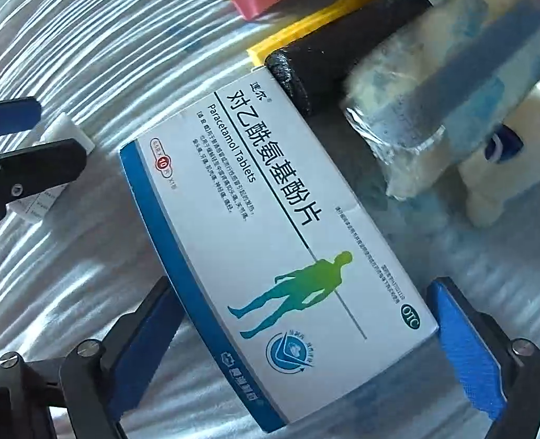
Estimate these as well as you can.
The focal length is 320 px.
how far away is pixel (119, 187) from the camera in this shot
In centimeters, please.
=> 14.2 centimeters.
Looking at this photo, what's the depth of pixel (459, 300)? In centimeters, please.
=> 9.0 centimeters.
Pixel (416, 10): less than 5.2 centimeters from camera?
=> No.
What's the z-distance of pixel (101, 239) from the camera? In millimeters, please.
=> 137 millimeters.
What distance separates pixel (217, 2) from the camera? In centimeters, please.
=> 16.3 centimeters.
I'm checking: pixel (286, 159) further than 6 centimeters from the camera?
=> Yes.
